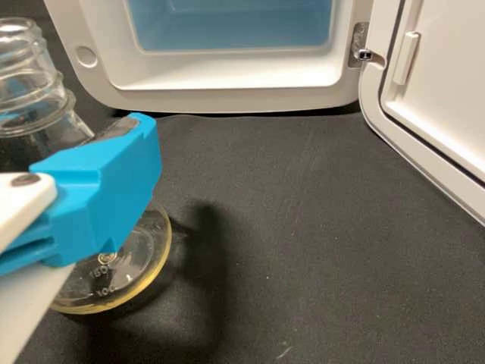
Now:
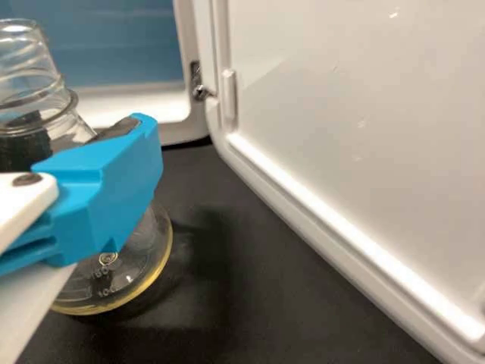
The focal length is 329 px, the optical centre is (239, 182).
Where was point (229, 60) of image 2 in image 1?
[416, 22]
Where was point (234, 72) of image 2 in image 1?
[418, 35]
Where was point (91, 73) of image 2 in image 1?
[232, 36]
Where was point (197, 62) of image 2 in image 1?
[362, 24]
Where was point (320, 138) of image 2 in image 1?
out of view
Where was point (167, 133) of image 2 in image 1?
[312, 98]
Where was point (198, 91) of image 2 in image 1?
[360, 55]
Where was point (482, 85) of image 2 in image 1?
out of view
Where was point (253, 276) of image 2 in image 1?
[421, 246]
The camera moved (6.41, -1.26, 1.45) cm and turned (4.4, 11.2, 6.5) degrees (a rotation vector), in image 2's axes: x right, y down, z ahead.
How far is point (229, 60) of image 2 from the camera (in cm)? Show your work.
In image 1: (416, 22)
Lens distortion: small
Corrected for the turn = (416, 22) rotated by (-4.4, -11.2, -6.5) degrees = (321, 49)
Shift in x = 321 - 229 = 92 px
Pixels from centre = 321 - 239 = 82 px
Depth = (focal length * move right - pixels from centre * move ahead) / shift = (329 * 6.41 - 82 * 1.45) / 92 = (2108.89 - 118.9) / 92 = 1989.99 / 92 = 21.6 cm
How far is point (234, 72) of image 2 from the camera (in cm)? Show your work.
In image 1: (418, 35)
Lens distortion: small
Corrected for the turn = (418, 35) rotated by (-4.4, -11.2, -6.5) degrees = (324, 60)
Shift in x = 324 - 234 = 90 px
Pixels from centre = 324 - 239 = 85 px
Depth = (focal length * move right - pixels from centre * move ahead) / shift = (329 * 6.41 - 85 * 1.45) / 90 = (2108.89 - 123.25) / 90 = 1985.64 / 90 = 22.1 cm
